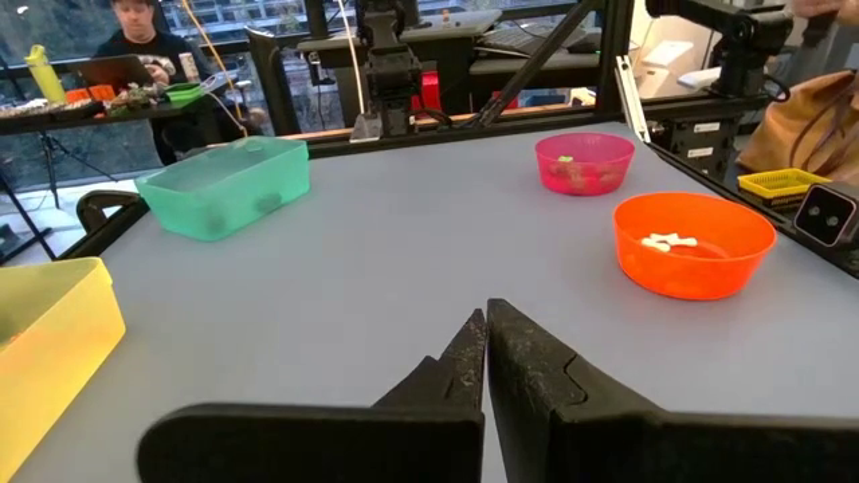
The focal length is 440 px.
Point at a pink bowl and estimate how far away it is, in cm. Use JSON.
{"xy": [588, 176], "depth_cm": 49.8}
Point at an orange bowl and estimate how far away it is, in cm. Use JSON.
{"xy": [702, 273], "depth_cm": 31.9}
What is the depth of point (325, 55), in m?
1.107
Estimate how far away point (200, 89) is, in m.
2.062
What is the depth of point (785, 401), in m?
0.256
